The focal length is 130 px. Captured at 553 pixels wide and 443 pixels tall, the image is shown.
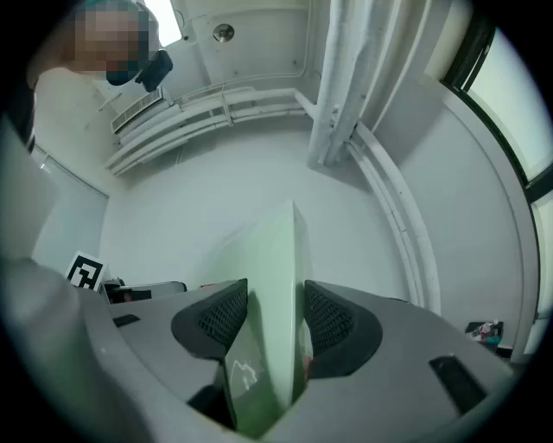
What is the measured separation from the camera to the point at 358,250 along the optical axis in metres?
0.989

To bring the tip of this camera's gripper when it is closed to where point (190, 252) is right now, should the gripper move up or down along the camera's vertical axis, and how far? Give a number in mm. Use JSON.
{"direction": "down", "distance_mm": 242}

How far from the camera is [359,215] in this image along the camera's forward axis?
1091 millimetres

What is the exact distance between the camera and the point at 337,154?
3.736 ft

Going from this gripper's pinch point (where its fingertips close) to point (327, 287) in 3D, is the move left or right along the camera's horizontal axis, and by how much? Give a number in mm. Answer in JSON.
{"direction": "right", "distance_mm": 41}

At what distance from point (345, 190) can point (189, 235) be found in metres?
1.551

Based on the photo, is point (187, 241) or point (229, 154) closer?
point (187, 241)

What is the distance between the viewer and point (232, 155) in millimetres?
1394

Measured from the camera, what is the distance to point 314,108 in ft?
2.820

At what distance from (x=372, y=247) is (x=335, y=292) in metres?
1.241

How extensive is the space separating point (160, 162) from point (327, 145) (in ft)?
7.511

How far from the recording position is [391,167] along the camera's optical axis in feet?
2.153

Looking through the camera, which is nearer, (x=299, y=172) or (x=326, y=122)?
(x=326, y=122)

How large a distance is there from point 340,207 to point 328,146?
581 mm

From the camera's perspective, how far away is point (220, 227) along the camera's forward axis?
3.599 ft

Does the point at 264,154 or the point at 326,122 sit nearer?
the point at 326,122

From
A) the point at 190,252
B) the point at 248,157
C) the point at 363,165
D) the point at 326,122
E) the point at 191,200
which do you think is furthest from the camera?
the point at 248,157

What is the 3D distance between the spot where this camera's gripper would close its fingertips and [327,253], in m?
1.006

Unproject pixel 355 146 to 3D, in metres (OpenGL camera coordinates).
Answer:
(0.661, 0.611, -0.918)

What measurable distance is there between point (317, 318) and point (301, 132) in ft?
6.125

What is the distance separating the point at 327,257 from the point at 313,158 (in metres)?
0.898

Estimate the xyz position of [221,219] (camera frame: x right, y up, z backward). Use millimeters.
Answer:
(-499, 0, -1126)

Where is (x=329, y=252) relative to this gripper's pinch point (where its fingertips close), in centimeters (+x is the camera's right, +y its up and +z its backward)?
(43.4, -21.3, -89.3)

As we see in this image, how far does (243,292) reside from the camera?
9.4 centimetres

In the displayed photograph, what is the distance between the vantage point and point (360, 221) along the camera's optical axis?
1071mm

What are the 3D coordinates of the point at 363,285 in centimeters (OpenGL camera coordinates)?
(70.6, -53.7, -88.8)

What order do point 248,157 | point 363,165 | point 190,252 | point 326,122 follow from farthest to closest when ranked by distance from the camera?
point 248,157, point 190,252, point 363,165, point 326,122
